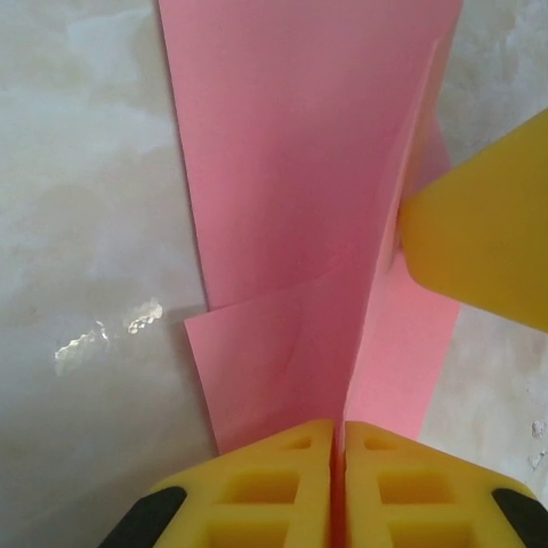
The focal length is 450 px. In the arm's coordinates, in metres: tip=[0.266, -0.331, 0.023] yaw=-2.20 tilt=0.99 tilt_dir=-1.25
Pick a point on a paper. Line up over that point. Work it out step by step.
Paper: at (305, 97)
Spot straight below the gripper: (309, 439)
Error right in the image ≈ -0.005 m
Error up in the image ≈ 0.088 m
Image right, in the arm's axes = (cos(yaw), sin(yaw)) = (cos(-2.20), sin(-2.20)) = (-0.589, -0.808)
Image up, in the arm's axes = (-sin(yaw), cos(yaw)) = (0.808, -0.589)
Move = error right * image right + error up * image up = -0.005 * (-0.589, -0.808) + 0.088 * (0.808, -0.589) = (0.074, -0.048) m
Goal = tip + move = (0.266, -0.331) + (0.074, -0.048) = (0.340, -0.379) m
Length of the move = sqrt(0.074^2 + (-0.048)^2) = 0.088 m
Lined up to begin with (within 0.02 m)? 0.088 >= 0.02, so no
